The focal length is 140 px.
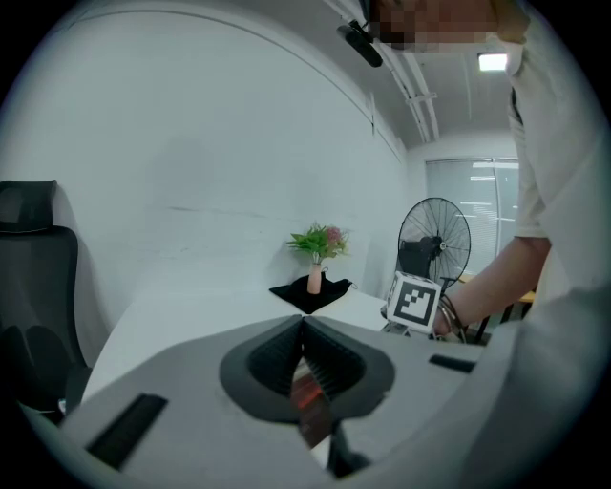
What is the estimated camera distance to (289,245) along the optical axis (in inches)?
25.84

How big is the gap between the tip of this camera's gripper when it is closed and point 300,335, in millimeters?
23

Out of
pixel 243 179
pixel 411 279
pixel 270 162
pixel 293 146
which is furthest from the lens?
pixel 293 146

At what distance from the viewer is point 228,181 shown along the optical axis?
457 millimetres

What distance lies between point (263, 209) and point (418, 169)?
2.595 meters

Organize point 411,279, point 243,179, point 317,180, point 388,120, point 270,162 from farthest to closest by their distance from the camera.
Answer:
point 388,120 > point 317,180 > point 270,162 > point 243,179 > point 411,279

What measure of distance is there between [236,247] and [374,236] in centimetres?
114.7

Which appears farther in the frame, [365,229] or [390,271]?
[390,271]

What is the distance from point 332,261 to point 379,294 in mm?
1073

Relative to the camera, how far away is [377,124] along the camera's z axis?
3.839ft

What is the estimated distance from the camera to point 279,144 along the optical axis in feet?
1.831

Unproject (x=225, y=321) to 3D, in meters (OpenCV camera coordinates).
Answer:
(-0.222, 0.215, 0.345)

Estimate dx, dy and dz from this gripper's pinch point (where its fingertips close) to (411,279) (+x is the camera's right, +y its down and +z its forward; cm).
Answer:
(14.2, -0.4, 6.3)

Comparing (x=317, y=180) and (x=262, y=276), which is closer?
(x=262, y=276)

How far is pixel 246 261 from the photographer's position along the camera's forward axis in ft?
1.770

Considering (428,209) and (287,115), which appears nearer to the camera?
(287,115)

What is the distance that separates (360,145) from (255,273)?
3.853ft

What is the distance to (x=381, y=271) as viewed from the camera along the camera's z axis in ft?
4.774

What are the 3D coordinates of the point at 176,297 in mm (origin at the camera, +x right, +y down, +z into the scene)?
(-444, 182, 380)

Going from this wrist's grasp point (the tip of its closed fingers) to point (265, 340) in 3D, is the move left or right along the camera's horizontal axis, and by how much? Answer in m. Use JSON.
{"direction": "left", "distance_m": 0.029}

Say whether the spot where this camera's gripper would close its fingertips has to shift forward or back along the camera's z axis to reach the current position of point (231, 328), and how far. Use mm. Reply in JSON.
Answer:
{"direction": "forward", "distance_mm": 213}

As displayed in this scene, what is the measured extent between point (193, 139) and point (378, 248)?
151.6cm

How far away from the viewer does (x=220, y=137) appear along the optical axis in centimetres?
40.6

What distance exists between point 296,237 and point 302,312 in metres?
0.297

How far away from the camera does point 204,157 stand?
39.0cm

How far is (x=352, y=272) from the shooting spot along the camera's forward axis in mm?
1054

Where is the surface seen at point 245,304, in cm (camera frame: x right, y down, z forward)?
(-20.6, 20.7, 45.8)
